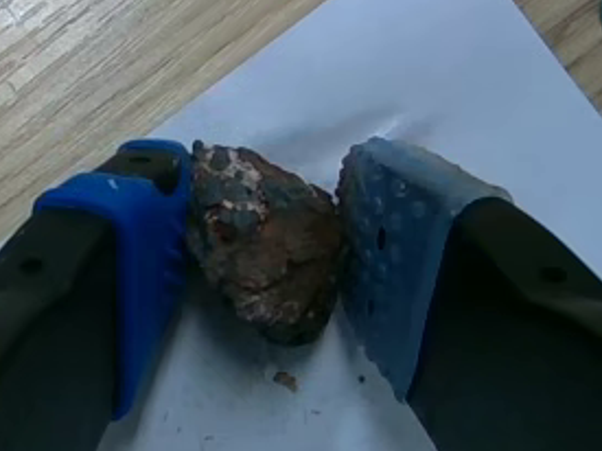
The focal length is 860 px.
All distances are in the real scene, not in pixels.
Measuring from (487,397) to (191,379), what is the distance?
38 mm

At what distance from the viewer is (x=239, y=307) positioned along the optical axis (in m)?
0.102

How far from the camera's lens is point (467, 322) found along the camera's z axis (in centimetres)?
10.5

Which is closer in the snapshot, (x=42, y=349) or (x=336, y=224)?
(x=42, y=349)

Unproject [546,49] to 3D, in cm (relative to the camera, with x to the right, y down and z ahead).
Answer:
(3.6, -2.6, 13.3)

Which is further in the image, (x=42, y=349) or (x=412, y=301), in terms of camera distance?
(x=412, y=301)

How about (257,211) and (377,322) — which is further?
(377,322)

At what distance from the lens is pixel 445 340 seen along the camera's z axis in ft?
0.364

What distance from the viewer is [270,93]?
0.402 feet

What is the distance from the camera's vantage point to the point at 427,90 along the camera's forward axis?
0.128 metres

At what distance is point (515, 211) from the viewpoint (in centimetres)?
10.6

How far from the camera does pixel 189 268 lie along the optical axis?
0.383 feet

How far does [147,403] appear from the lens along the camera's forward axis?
0.375 ft

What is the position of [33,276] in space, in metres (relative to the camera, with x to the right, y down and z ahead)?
(-0.030, 0.006, 0.094)

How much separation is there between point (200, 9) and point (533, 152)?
0.053 meters

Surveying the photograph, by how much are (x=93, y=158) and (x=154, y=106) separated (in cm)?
1.1

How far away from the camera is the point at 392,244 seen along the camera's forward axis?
0.381 ft

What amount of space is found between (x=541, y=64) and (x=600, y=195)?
21mm

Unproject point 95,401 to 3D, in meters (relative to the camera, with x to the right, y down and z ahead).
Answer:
(-0.027, 0.023, 0.112)

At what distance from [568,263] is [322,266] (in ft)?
0.093
